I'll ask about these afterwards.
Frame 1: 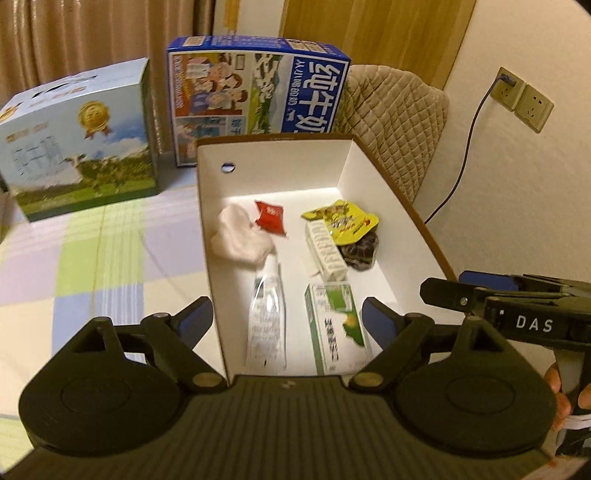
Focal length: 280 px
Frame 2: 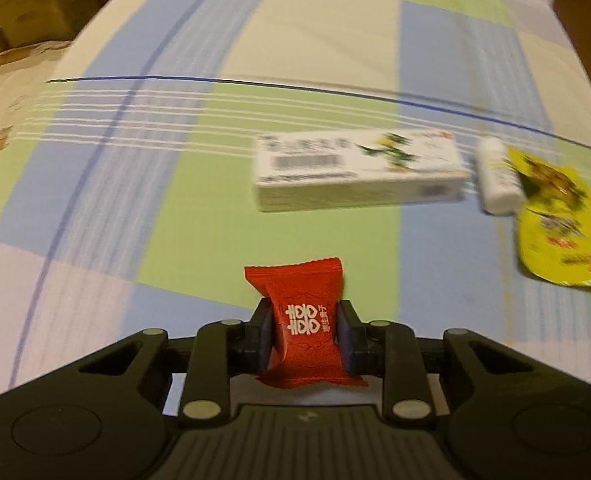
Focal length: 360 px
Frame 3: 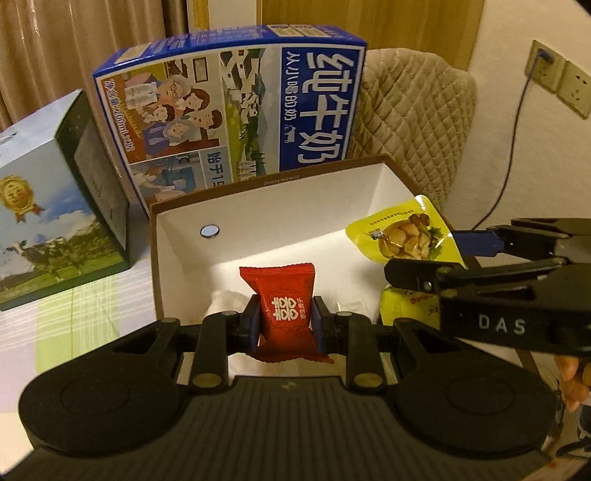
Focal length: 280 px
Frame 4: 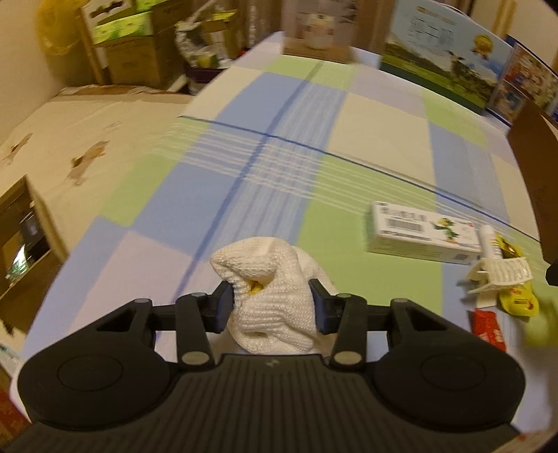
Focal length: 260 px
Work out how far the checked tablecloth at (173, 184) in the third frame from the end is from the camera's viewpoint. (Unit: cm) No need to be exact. 22
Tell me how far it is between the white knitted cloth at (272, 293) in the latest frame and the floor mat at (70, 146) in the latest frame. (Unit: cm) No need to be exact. 96
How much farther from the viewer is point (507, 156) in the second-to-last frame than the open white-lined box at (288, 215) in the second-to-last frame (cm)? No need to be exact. 17
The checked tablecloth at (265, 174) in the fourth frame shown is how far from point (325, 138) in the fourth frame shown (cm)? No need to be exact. 10
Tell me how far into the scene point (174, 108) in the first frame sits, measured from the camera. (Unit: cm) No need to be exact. 37
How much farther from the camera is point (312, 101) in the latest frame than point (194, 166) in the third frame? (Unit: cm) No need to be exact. 5
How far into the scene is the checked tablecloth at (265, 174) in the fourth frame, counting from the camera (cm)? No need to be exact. 27
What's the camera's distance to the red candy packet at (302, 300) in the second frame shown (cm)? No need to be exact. 14
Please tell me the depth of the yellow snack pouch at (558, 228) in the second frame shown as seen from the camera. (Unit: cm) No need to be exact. 19
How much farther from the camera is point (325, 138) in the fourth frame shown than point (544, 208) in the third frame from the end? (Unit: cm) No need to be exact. 11
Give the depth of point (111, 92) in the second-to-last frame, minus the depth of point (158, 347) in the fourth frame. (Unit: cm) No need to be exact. 4
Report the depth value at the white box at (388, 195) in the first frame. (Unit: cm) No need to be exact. 36
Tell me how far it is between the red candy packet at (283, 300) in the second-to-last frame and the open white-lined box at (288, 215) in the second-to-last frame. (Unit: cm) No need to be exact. 16
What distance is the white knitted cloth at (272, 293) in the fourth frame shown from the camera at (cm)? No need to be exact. 13
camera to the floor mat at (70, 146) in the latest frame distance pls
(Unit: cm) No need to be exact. 69
